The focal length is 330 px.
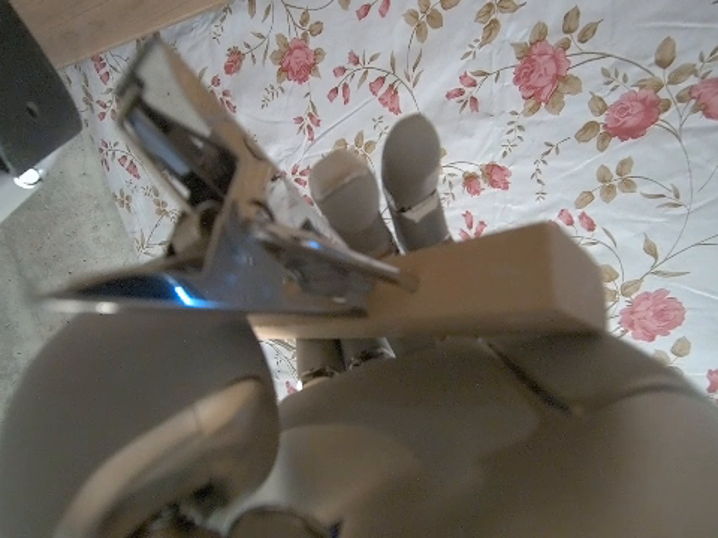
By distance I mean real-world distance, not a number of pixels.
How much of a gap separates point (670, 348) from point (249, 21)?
2.427ft

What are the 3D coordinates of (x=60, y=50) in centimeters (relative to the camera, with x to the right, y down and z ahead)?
(-54.1, -36.4, 56.7)

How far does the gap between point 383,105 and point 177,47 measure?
1.321 feet

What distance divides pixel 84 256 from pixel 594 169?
103.0 cm

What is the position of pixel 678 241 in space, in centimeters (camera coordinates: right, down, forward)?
(37.8, -3.0, 43.1)

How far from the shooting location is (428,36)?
1.496ft

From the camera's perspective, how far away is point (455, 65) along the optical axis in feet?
1.495

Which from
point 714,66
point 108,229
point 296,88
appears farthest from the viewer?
point 108,229

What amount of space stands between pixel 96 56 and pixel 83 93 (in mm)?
91

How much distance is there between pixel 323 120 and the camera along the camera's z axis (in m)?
0.536

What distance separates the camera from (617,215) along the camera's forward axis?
1.459 ft

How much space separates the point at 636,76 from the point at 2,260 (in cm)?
107.9

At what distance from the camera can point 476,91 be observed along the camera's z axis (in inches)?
18.01

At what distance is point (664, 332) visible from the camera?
1.513 ft

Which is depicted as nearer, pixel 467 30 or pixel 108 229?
pixel 467 30

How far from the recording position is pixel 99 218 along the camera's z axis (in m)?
0.806

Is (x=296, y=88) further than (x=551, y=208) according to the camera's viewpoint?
Yes

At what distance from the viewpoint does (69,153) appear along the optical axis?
74.4 cm

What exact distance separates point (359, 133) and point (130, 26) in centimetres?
41.3

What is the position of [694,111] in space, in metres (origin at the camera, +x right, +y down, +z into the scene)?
(0.361, -0.156, 0.397)

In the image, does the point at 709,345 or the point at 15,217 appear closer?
the point at 709,345

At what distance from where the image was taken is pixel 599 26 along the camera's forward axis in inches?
15.81

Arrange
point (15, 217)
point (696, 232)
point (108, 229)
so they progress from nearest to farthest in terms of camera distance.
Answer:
point (696, 232), point (15, 217), point (108, 229)
